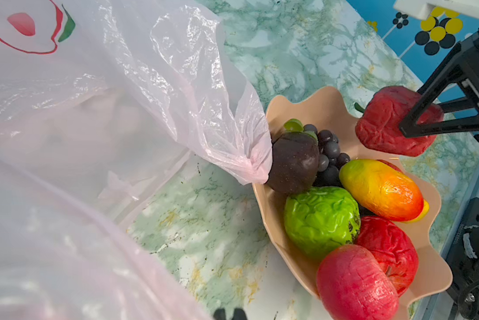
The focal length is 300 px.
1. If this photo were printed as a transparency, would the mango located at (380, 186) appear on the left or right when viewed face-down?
Left
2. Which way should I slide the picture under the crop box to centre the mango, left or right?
Left
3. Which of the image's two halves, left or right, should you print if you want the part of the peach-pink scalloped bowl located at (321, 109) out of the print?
Left
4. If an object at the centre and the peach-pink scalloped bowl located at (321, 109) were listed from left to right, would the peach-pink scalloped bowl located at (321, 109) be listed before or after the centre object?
After
